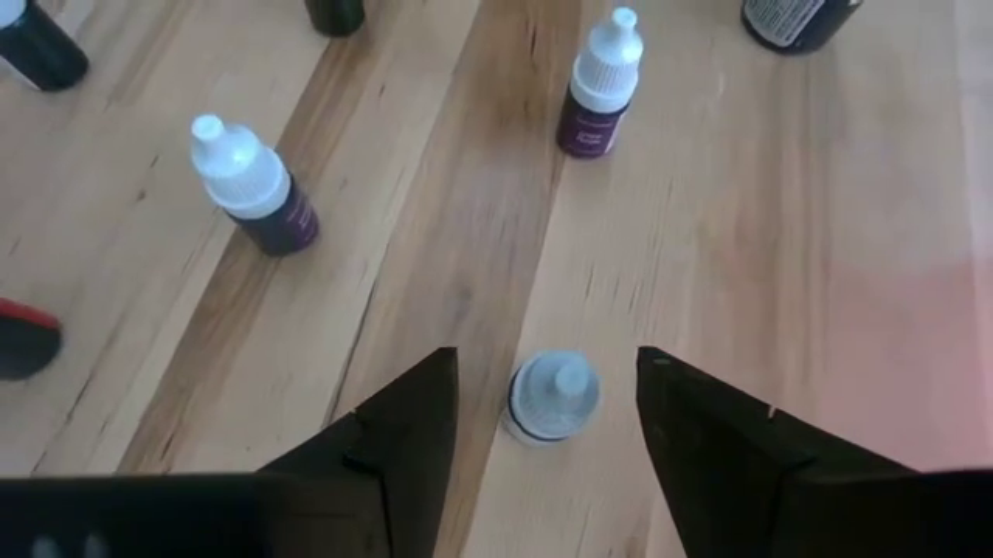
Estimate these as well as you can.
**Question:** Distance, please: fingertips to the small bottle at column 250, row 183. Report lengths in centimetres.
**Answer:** 7.8

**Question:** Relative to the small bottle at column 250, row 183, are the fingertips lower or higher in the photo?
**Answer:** lower

